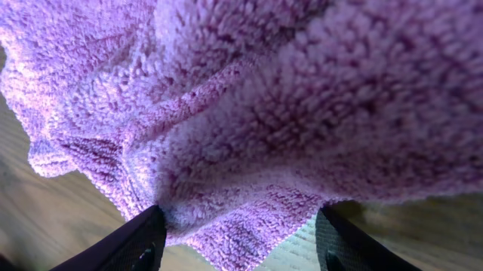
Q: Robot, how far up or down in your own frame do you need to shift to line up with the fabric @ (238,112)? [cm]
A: 4.7 up
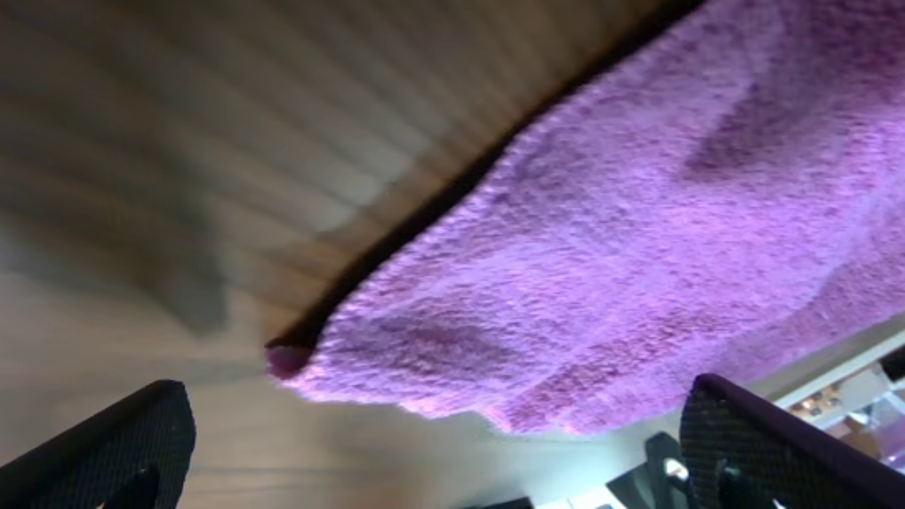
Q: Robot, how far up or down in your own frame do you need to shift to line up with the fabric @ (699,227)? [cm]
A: 0.8 up
